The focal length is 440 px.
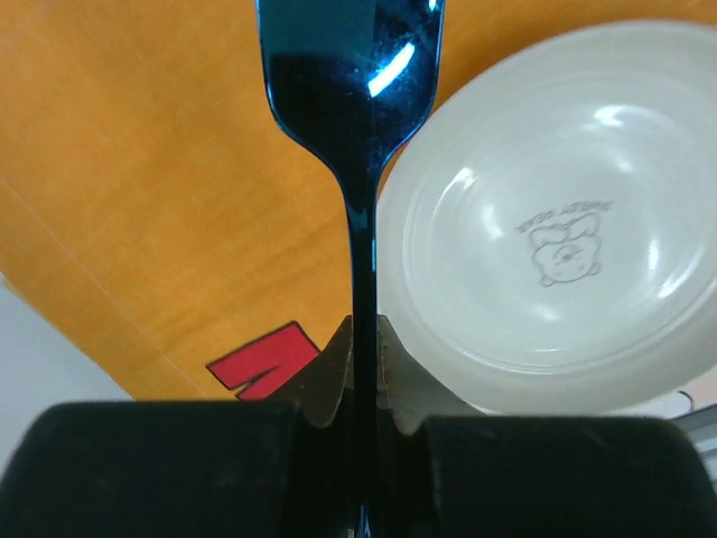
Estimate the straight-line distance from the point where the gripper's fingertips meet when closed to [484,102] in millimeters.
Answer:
103

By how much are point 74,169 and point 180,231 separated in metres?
0.06

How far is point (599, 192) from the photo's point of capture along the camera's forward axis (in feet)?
0.68

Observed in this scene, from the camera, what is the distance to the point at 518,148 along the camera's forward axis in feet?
0.65

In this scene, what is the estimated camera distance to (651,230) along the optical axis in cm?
21.2

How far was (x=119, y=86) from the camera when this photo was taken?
20.1 centimetres

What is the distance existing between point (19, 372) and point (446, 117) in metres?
0.32

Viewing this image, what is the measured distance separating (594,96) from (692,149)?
5.3 cm

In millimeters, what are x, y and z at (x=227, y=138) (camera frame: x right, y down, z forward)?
(-65, -62, 207)

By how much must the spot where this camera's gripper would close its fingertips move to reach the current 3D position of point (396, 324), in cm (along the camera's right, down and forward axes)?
(1.5, 0.9, 7.8)

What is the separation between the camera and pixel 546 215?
0.21 m

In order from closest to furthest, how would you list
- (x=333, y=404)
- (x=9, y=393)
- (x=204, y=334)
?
(x=333, y=404) < (x=204, y=334) < (x=9, y=393)

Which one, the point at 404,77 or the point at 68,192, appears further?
the point at 68,192

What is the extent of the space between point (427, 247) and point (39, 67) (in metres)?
0.20

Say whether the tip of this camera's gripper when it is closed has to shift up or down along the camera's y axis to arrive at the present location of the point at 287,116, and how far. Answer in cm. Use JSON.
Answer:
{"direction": "up", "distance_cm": 4.9}

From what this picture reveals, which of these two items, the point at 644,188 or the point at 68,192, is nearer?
the point at 644,188

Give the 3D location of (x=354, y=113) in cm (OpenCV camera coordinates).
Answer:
(-0.2, -3.0, 8.3)

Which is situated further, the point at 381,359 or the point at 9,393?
the point at 9,393

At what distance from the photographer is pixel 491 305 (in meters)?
0.24

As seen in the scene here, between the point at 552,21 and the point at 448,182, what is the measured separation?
0.248 feet

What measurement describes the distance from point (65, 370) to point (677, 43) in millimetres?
375

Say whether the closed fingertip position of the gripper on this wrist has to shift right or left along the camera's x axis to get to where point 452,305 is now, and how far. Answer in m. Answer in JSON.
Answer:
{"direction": "right", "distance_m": 0.047}

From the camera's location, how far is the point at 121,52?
0.635 ft

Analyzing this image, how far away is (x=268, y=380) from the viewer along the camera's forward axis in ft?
0.92

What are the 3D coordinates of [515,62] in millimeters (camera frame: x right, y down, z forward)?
(57, -78, 163)

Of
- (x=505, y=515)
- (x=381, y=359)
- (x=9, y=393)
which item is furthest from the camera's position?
(x=9, y=393)

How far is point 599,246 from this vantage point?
0.22 meters
